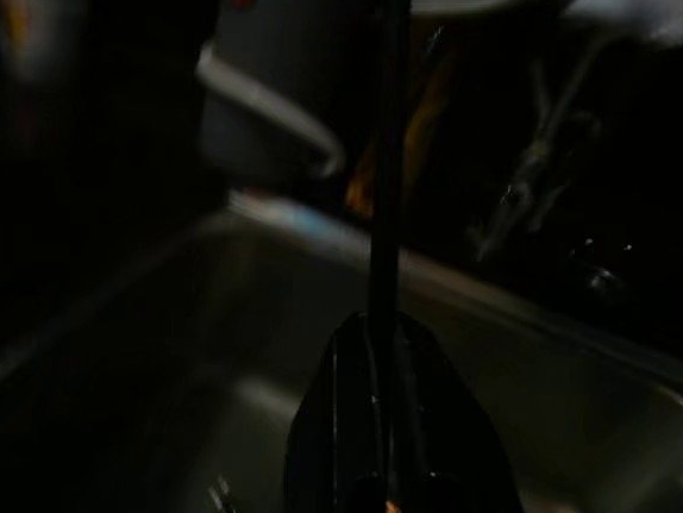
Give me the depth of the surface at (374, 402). 7.7 centimeters
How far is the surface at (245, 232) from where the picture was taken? 42.9 centimeters
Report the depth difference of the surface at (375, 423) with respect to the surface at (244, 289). -38.5 centimeters
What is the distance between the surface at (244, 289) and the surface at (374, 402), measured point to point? 39.4 centimeters
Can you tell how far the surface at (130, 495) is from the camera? 37.5 centimeters
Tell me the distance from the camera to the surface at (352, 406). 7.7 centimeters
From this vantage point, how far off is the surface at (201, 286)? 43.1 centimeters
